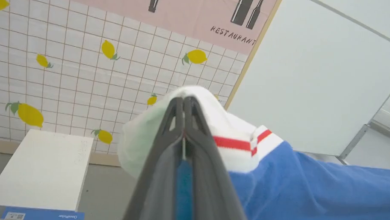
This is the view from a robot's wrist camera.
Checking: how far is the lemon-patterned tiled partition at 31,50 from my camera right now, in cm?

55.0

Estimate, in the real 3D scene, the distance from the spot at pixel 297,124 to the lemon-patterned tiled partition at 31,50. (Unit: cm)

136.8

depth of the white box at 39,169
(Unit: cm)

60.1

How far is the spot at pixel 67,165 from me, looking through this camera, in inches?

25.5

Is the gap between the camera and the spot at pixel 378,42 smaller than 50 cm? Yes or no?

no

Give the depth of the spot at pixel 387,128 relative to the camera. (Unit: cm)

284.8

